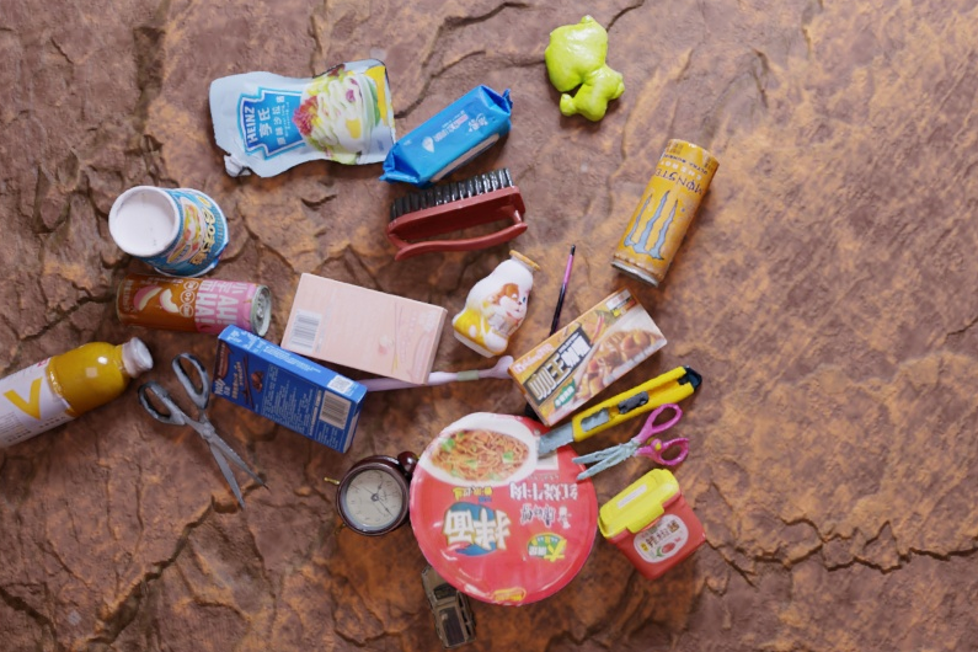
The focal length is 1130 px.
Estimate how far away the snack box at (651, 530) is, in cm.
114.4
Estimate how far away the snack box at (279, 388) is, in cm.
116.0
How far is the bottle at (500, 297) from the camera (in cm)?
116.0
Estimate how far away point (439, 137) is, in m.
1.126
